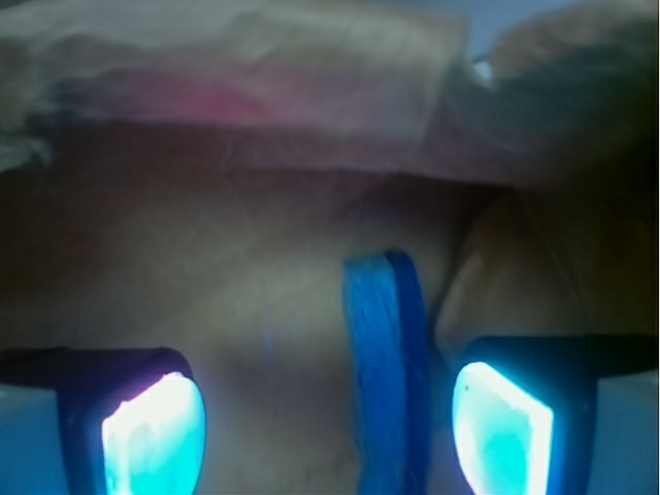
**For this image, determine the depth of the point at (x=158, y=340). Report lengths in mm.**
Maybe 118 mm.

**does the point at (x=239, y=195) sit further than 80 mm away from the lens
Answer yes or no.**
yes

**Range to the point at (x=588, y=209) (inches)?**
4.2 in, roughly.

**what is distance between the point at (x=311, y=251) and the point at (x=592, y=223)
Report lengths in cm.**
~9.4 cm

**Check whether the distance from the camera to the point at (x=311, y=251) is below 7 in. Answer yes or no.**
yes

